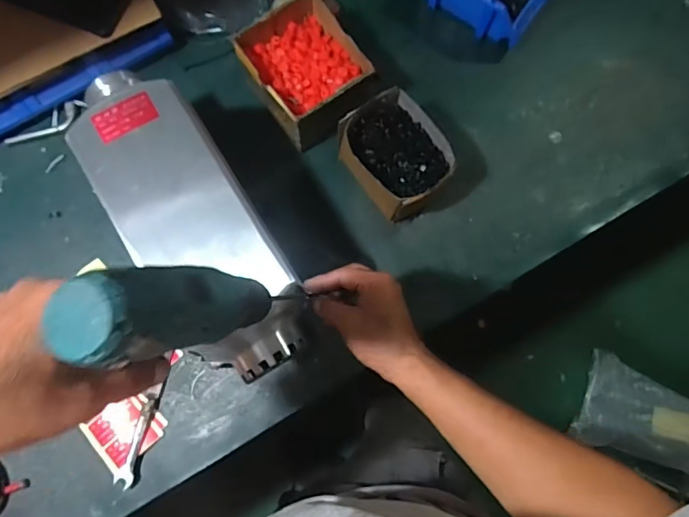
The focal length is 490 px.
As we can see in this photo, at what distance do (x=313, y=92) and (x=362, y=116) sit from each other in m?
0.076

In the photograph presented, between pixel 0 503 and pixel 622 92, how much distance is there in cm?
106.4

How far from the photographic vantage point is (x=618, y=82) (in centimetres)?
77.1

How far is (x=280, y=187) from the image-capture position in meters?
0.731

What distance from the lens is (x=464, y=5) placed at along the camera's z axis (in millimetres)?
753

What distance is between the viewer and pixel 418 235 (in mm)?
725

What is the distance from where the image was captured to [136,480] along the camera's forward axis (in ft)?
2.130

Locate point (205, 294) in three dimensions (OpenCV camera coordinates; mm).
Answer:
(-83, 22, 295)

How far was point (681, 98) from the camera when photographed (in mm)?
768

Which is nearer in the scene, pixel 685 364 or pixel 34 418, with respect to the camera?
pixel 34 418

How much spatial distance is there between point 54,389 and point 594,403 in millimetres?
1406

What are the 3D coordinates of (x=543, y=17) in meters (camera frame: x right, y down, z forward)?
(0.313, -0.380, 0.777)

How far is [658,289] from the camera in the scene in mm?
1433

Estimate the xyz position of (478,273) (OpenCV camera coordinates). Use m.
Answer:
(0.191, 0.022, 0.704)

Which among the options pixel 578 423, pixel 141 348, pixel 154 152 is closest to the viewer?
pixel 141 348

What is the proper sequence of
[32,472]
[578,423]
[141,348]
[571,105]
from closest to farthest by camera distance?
[141,348] < [32,472] < [571,105] < [578,423]

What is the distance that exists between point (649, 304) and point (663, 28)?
89.0 centimetres

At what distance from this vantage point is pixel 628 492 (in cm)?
34.6

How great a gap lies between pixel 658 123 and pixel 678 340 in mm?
961

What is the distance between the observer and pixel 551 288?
4.593 ft

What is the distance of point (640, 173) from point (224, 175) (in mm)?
612

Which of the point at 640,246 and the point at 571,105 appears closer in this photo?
the point at 571,105

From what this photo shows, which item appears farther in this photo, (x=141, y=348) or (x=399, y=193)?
(x=399, y=193)
